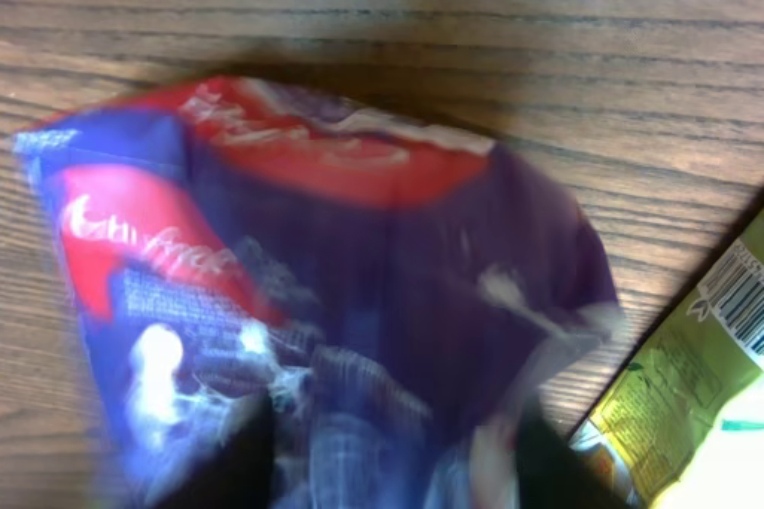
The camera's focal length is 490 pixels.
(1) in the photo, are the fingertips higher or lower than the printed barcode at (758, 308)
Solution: The fingertips are lower in the photo.
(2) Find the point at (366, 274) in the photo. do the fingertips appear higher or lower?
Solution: The fingertips are lower in the photo.
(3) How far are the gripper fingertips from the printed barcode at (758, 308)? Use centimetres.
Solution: Distance is 10.0 centimetres.
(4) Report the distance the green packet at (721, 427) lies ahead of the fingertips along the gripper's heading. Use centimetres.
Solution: About 2.6 centimetres along the axis.
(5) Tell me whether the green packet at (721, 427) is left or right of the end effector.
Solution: Looks like right.
